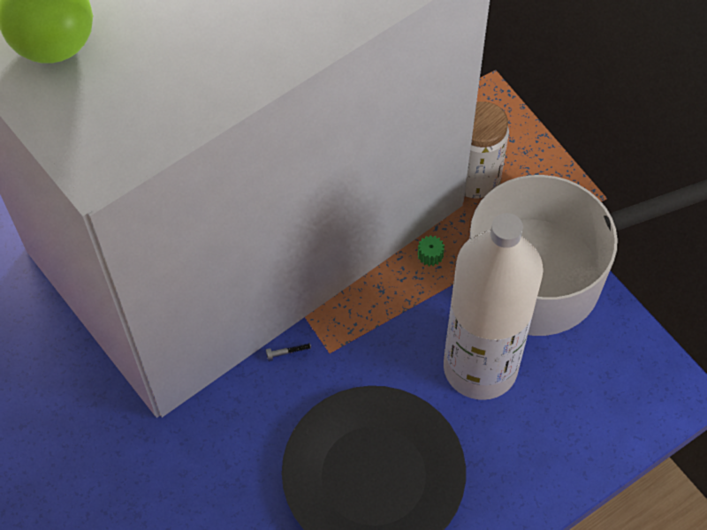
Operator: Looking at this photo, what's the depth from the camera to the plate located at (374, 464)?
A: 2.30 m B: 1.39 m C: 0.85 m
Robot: B
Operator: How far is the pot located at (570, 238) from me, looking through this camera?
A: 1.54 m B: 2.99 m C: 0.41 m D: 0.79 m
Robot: A
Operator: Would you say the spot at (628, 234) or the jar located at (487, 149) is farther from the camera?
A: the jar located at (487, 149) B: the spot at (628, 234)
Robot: B
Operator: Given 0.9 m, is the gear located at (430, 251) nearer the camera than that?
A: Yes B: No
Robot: B
